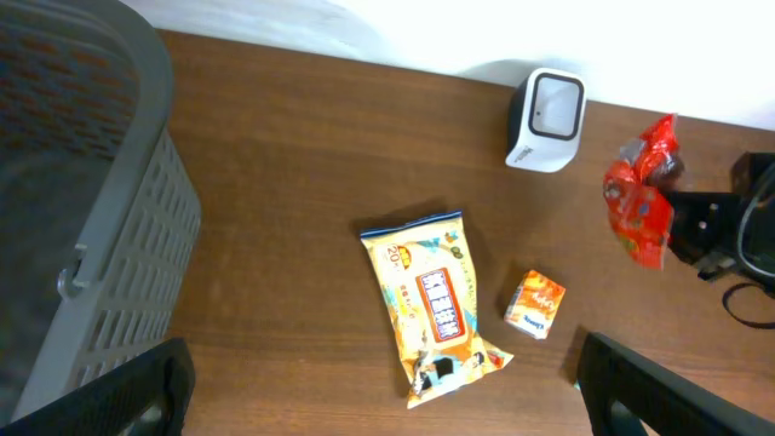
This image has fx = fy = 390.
For alignment with the snack bag @ (418, 252), what lateral step should the arm take?
=> right by 3.6 cm
I need to line up with the basket @ (95, 242). How far sideways?
=> left by 14.8 cm
Would a 20 cm advance of the TCP along its approach vector fall short of the snack bag @ (418, 252)? Return a boolean.
=> true
After a 6 cm push forward along its pointing axis, is the end effector still shy of the basket @ (95, 242)? Return a boolean.
=> true
